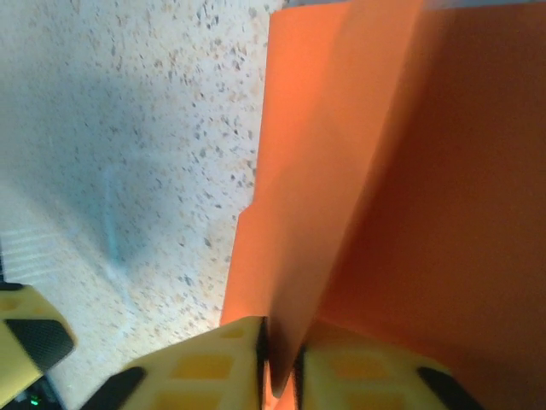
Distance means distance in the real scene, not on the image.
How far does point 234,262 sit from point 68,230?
0.690 feet

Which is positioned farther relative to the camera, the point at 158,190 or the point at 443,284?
the point at 158,190

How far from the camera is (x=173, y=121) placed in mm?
137

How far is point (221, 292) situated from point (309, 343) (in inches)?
2.64

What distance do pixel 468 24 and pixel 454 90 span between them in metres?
0.012

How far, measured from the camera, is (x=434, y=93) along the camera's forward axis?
62 millimetres

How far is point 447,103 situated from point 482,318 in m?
0.040

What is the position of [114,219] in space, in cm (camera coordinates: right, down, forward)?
(-9.3, 0.7, 19.4)

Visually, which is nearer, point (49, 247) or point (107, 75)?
point (107, 75)

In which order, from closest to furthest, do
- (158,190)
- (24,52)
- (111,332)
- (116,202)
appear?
(158,190)
(116,202)
(111,332)
(24,52)

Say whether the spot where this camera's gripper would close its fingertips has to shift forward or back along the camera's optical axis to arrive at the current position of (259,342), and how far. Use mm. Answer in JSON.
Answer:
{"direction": "back", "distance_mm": 19}

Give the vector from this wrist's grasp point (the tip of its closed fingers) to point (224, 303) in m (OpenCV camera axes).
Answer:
(-0.020, 0.002, 0.036)

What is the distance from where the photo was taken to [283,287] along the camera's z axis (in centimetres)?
8.6

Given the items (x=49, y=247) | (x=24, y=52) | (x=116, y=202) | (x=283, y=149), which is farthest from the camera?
(x=49, y=247)

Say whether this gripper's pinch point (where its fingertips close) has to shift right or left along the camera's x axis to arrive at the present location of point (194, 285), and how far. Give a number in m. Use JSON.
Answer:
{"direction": "left", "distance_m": 0.036}

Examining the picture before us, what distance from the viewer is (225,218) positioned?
12.3 cm

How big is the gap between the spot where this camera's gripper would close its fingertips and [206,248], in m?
0.053

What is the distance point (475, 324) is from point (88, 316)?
0.278m

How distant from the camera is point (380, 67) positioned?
6.6 cm

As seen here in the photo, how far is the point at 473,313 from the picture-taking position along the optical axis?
0.206ft

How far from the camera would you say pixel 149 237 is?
0.168 m

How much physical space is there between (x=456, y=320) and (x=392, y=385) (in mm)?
19

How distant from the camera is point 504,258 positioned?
0.059 metres

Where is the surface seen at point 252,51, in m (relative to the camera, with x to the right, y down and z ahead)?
(-0.007, -0.048, 0.102)

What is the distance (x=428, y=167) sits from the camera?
6.4cm

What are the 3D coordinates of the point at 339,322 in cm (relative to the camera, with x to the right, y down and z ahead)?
(1.6, 2.7, 8.0)
